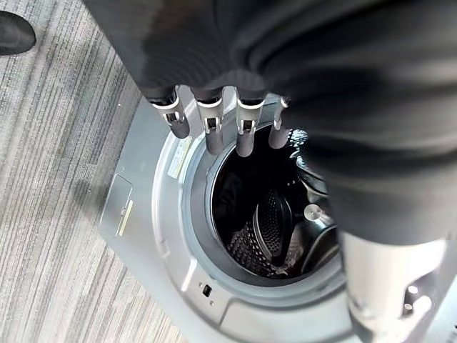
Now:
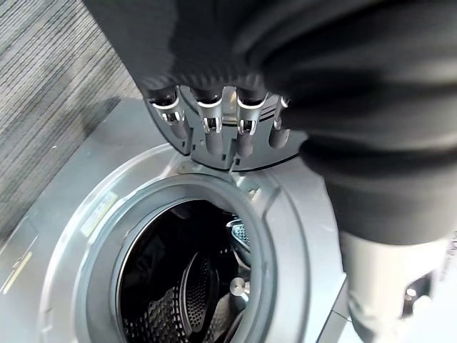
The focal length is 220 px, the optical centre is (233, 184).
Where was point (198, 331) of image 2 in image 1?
[277, 256]
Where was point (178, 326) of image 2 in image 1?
[258, 252]
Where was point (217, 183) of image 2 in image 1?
hidden
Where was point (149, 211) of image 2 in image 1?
[223, 146]
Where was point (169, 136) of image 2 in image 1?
hidden
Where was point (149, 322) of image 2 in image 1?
[235, 250]
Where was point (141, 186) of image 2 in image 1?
hidden
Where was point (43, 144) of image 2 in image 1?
[110, 104]
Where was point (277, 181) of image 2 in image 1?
hidden
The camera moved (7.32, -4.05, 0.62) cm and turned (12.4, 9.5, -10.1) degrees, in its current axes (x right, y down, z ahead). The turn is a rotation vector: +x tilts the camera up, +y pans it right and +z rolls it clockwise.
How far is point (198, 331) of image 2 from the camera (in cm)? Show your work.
Match in image 1: (277, 256)
Lens distortion: small
Without the rotation = (277, 256) rotated by (-12.4, -9.5, 10.1) degrees = (224, 316)
Disparity in x = 224 − 198 = 26 px
Pixels from centre = 224 − 233 = -9 px
Depth = (focal length × move right − pixels from centre × move ahead) ÷ disparity = (220 × 7.32 − (-9) × 0.62) ÷ 26 = (1610.4 − (-5.58)) ÷ 26 = 1615.98 ÷ 26 = 62.2 cm
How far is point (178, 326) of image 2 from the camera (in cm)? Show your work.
Match in image 1: (258, 252)
Lens distortion: small
Without the rotation = (258, 252) rotated by (-12.4, -9.5, 10.1) degrees = (204, 309)
Disparity in x = 204 − 178 = 26 px
Pixels from centre = 204 − 233 = -29 px
Depth = (focal length × move right − pixels from centre × move ahead) ÷ disparity = (220 × 7.32 − (-29) × 0.62) ÷ 26 = (1610.4 − (-17.98)) ÷ 26 = 1628.38 ÷ 26 = 62.6 cm
